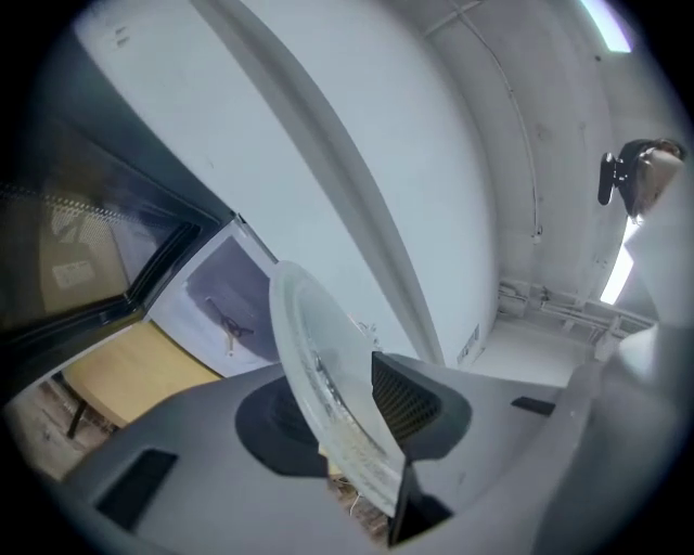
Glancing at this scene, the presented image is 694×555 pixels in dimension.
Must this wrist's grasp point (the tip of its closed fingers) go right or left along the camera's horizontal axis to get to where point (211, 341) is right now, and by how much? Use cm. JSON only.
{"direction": "left", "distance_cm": 26.8}

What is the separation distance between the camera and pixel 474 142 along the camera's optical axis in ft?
3.474

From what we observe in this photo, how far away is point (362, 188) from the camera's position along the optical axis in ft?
2.408

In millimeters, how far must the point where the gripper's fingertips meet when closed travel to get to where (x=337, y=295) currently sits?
754

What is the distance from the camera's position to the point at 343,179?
74.2 centimetres

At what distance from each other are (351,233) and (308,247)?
23.9 centimetres

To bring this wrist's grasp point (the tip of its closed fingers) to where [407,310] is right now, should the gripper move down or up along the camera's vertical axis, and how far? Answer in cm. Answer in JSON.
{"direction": "down", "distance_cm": 20.9}

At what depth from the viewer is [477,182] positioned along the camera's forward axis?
1.143 m

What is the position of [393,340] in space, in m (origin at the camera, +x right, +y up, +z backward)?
(0.329, -0.496, -1.172)

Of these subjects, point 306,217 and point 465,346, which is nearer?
point 306,217

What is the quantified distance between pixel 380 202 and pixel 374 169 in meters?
0.148

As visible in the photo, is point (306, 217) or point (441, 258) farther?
point (441, 258)

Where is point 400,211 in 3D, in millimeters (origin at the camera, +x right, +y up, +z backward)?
(248, 311, -749)

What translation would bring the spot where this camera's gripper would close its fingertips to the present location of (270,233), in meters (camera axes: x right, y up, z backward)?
(-0.341, 0.231, -0.530)

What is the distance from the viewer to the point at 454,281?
1162 millimetres

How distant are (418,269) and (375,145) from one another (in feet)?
2.194

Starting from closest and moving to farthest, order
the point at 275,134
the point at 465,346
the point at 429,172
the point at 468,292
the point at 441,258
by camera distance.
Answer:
the point at 275,134 < the point at 429,172 < the point at 441,258 < the point at 468,292 < the point at 465,346

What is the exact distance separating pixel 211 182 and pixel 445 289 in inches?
57.72

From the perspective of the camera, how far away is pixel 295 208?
0.670 meters

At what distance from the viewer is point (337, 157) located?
0.691 metres

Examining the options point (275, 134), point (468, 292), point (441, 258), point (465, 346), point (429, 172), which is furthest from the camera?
point (465, 346)

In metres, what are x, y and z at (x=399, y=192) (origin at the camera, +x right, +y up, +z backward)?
(0.241, 0.404, -0.726)

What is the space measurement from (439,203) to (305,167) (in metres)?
0.798

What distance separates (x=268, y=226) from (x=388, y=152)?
2.104 feet

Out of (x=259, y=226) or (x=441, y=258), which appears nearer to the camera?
(x=259, y=226)

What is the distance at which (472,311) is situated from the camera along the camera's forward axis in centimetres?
153.2

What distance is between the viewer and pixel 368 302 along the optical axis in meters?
0.973
